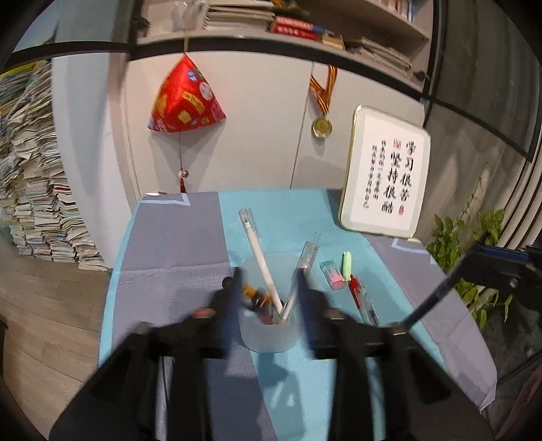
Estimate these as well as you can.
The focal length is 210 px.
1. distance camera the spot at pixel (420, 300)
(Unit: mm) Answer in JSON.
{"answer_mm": 265}
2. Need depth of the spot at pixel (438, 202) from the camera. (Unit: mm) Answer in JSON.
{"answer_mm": 678}
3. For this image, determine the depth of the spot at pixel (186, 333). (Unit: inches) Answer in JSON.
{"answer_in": 2.5}
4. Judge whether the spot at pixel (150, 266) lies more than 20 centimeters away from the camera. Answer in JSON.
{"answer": true}
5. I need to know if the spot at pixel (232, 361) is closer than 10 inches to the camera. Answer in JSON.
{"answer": true}
